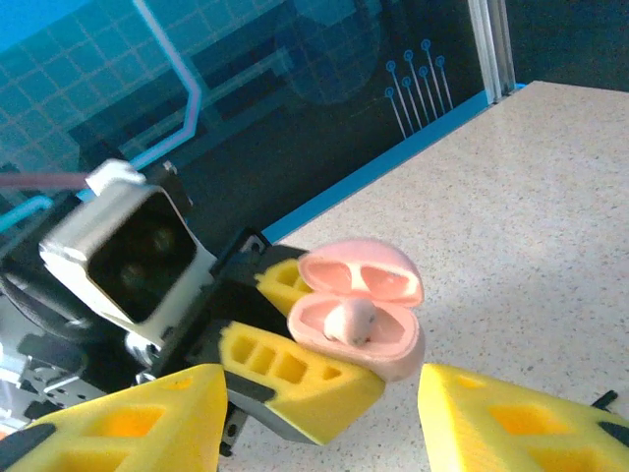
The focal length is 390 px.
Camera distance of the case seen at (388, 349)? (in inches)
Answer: I'd say 4.8 in.
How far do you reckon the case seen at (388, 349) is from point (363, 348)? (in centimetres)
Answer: The distance is about 0.8 cm.
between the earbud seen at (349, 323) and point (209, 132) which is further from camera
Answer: Point (209, 132) is further.
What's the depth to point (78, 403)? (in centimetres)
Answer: About 26.3 cm.
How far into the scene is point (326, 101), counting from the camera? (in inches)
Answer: It's 25.9 in away.
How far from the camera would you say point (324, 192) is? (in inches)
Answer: That's 28.7 in.
